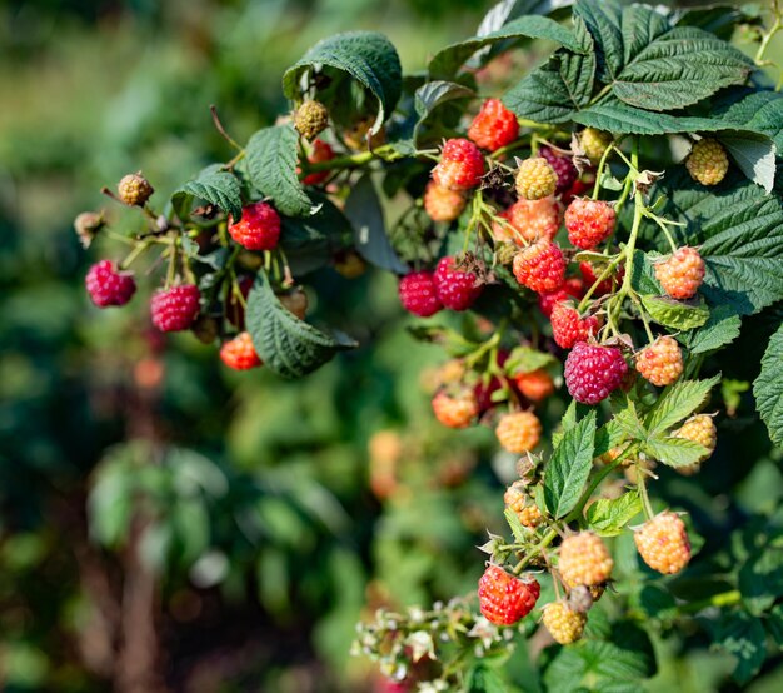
The yellow unripe raspberry at pixel (x=708, y=161) has a depth from the camera of 0.455 meters.
The camera is separated from the ripe red raspberry at pixel (x=505, y=596) by 0.421 meters.
Width-wise, the yellow unripe raspberry at pixel (x=708, y=161) comes in at 0.015 meters.
